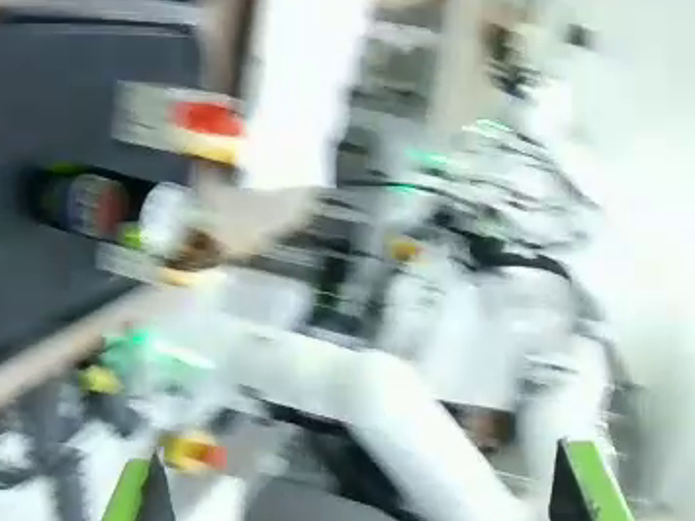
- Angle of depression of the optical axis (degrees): 14
